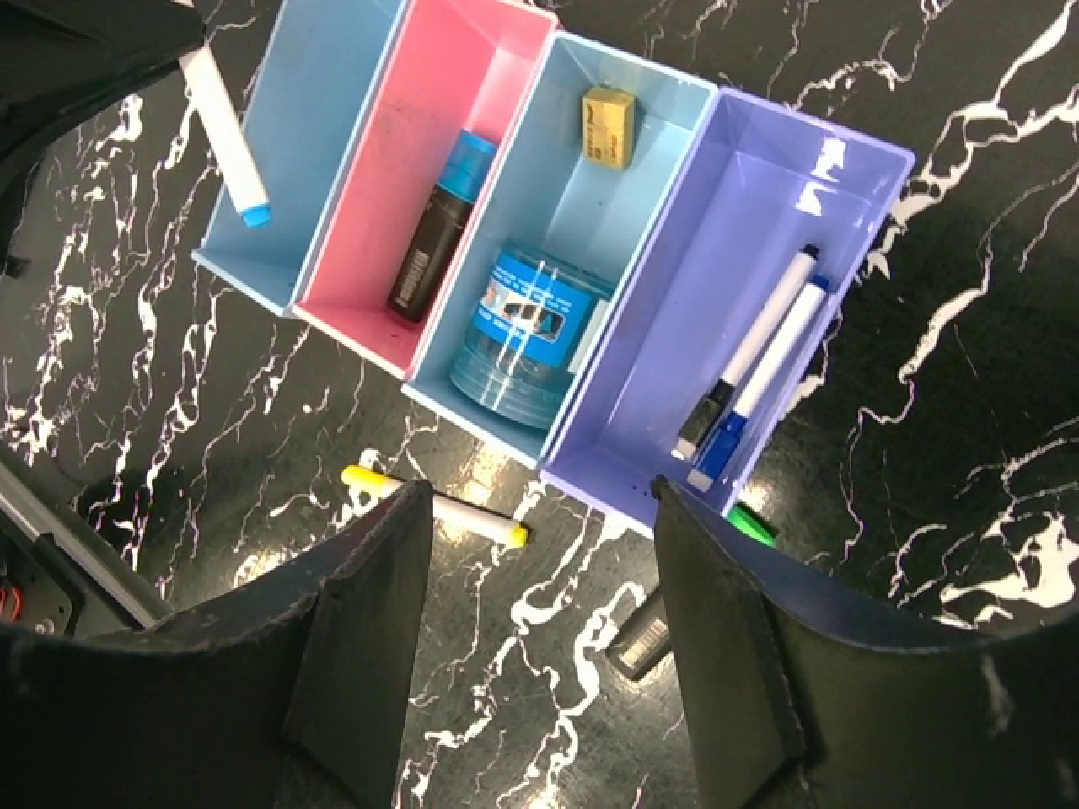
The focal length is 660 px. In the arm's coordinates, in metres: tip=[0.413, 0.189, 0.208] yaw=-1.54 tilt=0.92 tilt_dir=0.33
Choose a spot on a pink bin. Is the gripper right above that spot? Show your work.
Pink bin: pixel (466, 58)
Going straight down, the gripper lands at: (681, 447)
Offset right in the picture ≈ -0.104 m
Offset up in the picture ≈ 0.199 m
Picture right, in the arm's axes = (cos(yaw), sin(yaw)) = (cos(-1.54), sin(-1.54)) = (0.031, -1.000)
Picture up, in the arm's axes = (-sin(yaw), cos(yaw)) = (1.000, 0.031)
Move = offset right × picture right + offset up × picture up = -0.104 × (0.031, -1.000) + 0.199 × (1.000, 0.031) = (0.196, 0.110) m
New position = tip + move = (0.413, 0.189) + (0.196, 0.110) = (0.609, 0.299) m
Length of the move = √(0.196² + 0.110²) = 0.225 m
Lined up (within 0.02 m)? 0.225 ≥ 0.02, so no
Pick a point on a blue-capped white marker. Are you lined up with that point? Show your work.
Blue-capped white marker: pixel (720, 445)
Going straight down, the gripper lands at: (681, 447)
Offset right in the picture ≈ 0.019 m
Offset up in the picture ≈ 0.001 m
Picture right, in the arm's axes = (cos(yaw), sin(yaw)) = (cos(-1.54), sin(-1.54)) = (0.031, -1.000)
Picture up, in the arm's axes = (-sin(yaw), cos(yaw)) = (1.000, 0.031)
Move = offset right × picture right + offset up × picture up = 0.019 × (0.031, -1.000) + 0.001 × (1.000, 0.031) = (0.002, -0.019) m
New position = tip + move = (0.413, 0.189) + (0.002, -0.019) = (0.415, 0.170) m
Length of the move = √(0.002² + (-0.019)²) = 0.019 m
Lined up (within 0.02 m)? 0.019 < 0.02, so yes
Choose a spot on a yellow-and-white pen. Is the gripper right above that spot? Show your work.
Yellow-and-white pen: pixel (499, 530)
Going straight down, the gripper lands at: (681, 447)
Offset right in the picture ≈ -0.102 m
Offset up in the picture ≈ -0.048 m
Picture right, in the arm's axes = (cos(yaw), sin(yaw)) = (cos(-1.54), sin(-1.54)) = (0.031, -1.000)
Picture up, in the arm's axes = (-sin(yaw), cos(yaw)) = (1.000, 0.031)
Move = offset right × picture right + offset up × picture up = -0.102 × (0.031, -1.000) + (-0.048) × (1.000, 0.031) = (-0.051, 0.101) m
New position = tip + move = (0.413, 0.189) + (-0.051, 0.101) = (0.362, 0.290) m
Length of the move = √((-0.051)² + 0.101²) = 0.113 m
Lined up (within 0.02 m)? 0.113 ≥ 0.02, so no
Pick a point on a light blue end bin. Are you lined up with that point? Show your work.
Light blue end bin: pixel (331, 46)
Going straight down, the gripper lands at: (681, 447)
Offset right in the picture ≈ -0.178 m
Offset up in the picture ≈ 0.215 m
Picture right, in the arm's axes = (cos(yaw), sin(yaw)) = (cos(-1.54), sin(-1.54)) = (0.031, -1.000)
Picture up, in the arm's axes = (-sin(yaw), cos(yaw)) = (1.000, 0.031)
Move = offset right × picture right + offset up × picture up = -0.178 × (0.031, -1.000) + 0.215 × (1.000, 0.031) = (0.209, 0.185) m
New position = tip + move = (0.413, 0.189) + (0.209, 0.185) = (0.622, 0.374) m
Length of the move = √(0.209² + 0.185²) = 0.279 m
Lined up (within 0.02 m)? 0.279 ≥ 0.02, so no
